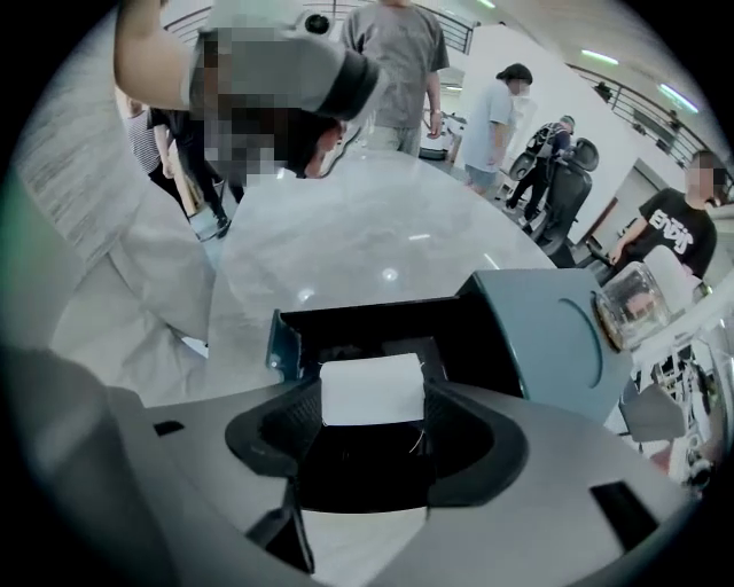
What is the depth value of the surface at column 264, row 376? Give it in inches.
about 6.1 inches

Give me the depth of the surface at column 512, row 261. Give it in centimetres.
about 27.8 centimetres

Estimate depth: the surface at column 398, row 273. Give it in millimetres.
about 239 millimetres

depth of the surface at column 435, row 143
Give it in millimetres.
about 2661 millimetres

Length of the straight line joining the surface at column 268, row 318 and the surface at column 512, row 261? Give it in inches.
about 16.4 inches

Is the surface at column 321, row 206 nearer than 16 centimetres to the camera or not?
no

